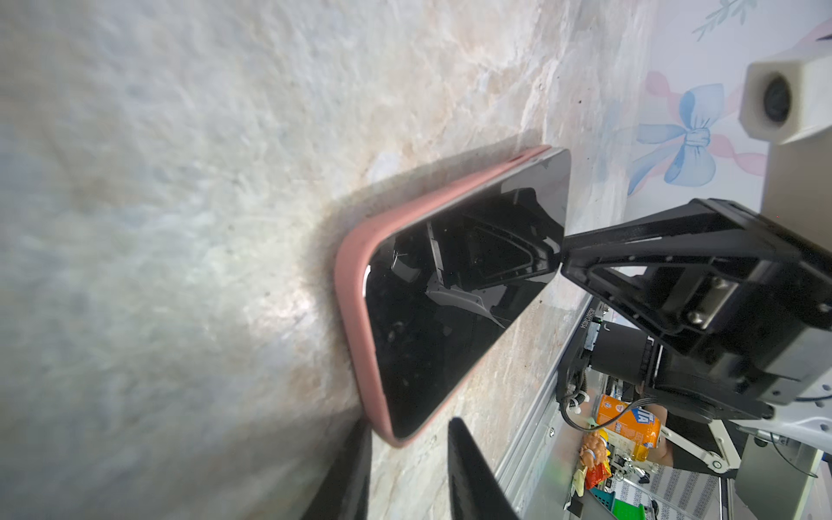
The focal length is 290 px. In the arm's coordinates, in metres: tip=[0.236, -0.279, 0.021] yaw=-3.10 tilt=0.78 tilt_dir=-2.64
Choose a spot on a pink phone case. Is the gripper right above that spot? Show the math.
Pink phone case: pixel (355, 342)
Going straight down, the gripper lands at: (405, 434)
Error right in the picture ≈ -0.018 m
Error up in the picture ≈ 0.033 m
Picture right, in the arm's axes = (cos(yaw), sin(yaw)) = (cos(-3.10), sin(-3.10)) = (-0.999, -0.042)
Picture up, in the arm's axes = (-sin(yaw), cos(yaw)) = (0.042, -0.999)
Move = error right × picture right + error up × picture up = -0.018 × (-0.999, -0.042) + 0.033 × (0.042, -0.999) = (0.019, -0.032) m
Target = tip + move = (0.236, -0.279) + (0.019, -0.032) = (0.255, -0.311) m
Length of the move = √(0.019² + (-0.032)²) = 0.037 m
Lined up (within 0.02 m)? 0.037 ≥ 0.02, so no
